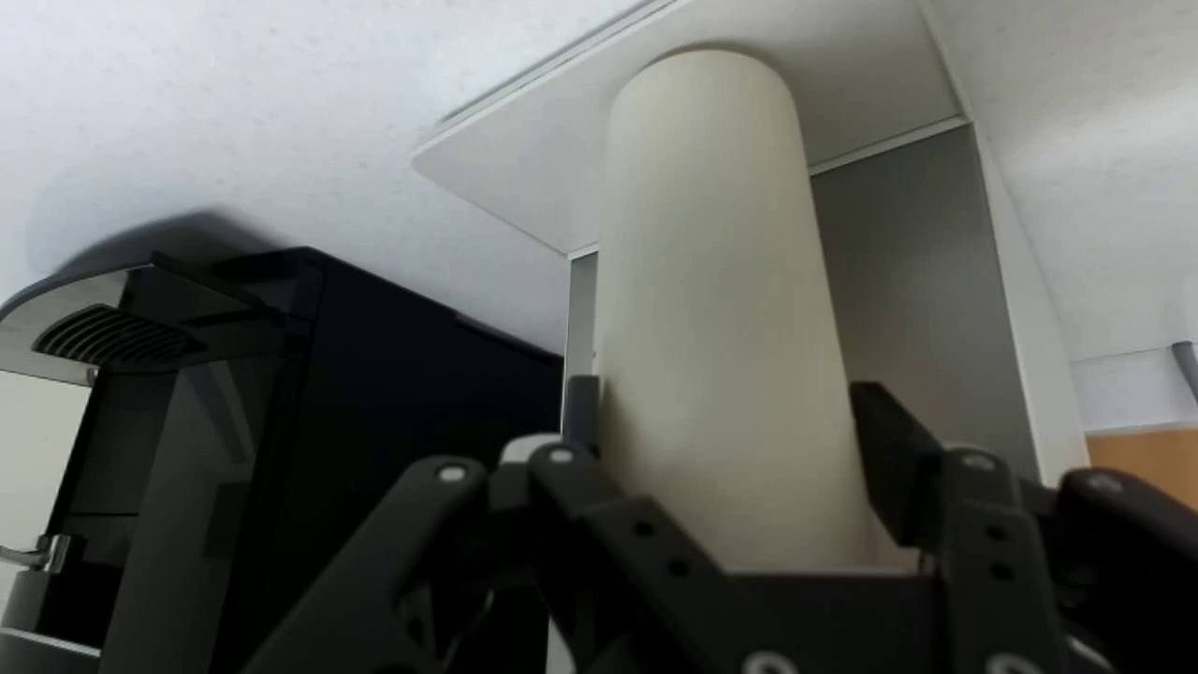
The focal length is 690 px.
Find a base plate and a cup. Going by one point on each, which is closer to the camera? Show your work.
Base plate: at (525, 158), depth ≈ 25.7 cm
Cup: at (717, 253), depth ≈ 16.2 cm
Depths: 16.2 < 25.7
Closer: cup
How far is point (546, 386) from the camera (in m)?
0.51
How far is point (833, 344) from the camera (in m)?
0.16
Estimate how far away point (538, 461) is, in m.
0.12
